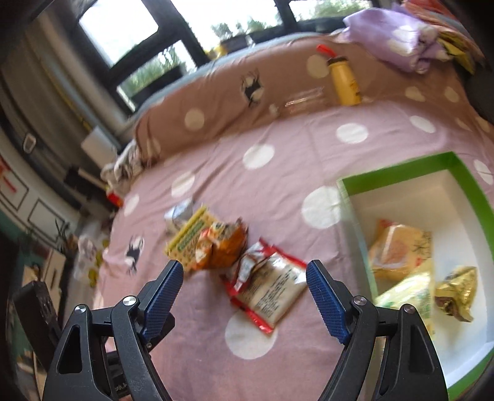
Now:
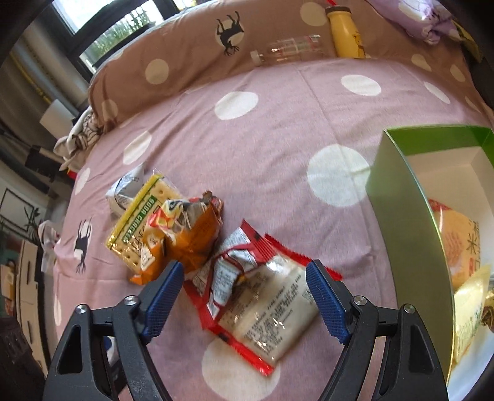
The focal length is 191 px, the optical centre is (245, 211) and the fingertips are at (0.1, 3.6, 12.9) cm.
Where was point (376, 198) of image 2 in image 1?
[345, 222]
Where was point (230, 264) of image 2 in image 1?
[250, 258]
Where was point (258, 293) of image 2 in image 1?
[266, 278]
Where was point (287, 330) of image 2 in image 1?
[282, 300]
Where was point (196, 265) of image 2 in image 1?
[229, 262]
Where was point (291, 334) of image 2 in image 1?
[285, 303]
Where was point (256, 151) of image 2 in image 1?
[271, 193]
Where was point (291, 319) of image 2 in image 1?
[285, 293]
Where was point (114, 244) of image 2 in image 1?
[171, 251]
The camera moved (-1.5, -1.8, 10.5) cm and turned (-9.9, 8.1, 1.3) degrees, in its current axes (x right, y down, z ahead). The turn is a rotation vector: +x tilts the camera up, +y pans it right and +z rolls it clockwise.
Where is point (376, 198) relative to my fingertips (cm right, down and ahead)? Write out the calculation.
Match in image 1: (345, 222)
Lens distortion: too large to triangulate
Estimated depth ~ 13.1 cm
Right of the camera ~ 10.8 cm
Down from the camera ~ -1.0 cm
Offset = (right, down, depth) - fingertips = (10.8, -1.0, 13.1) - (0.1, 3.6, 12.9) = (10.7, -4.6, 0.2) cm
Is that point where the fingertips would close? no
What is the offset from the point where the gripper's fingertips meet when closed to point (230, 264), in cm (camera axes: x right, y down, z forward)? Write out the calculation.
Match in image 1: (250, 258)
Lens distortion: small
With the camera's turn undone = (250, 258) rotated by (9.9, -8.1, -1.3) degrees = (224, 224)
Shift in y = 224 - 264 = -40 px
Pixels from centre = 224 - 211 = 13 px
Depth = (focal length * move down - pixels from centre * move ahead) / shift = (191 * (-1.8) - 13 * 10.5) / (-40) = (-343.8 - 136.5) / (-40) = -480.3 / (-40) = 12.0 cm
Right of the camera ~ -1.0 cm
Down from the camera ~ 3.5 cm
Offset = (right, down, depth) - fingertips = (-1.0, 3.5, 12.0) - (0.1, 3.6, 12.9) = (-1.1, -0.1, -0.9) cm
Is that point where the fingertips would close? yes
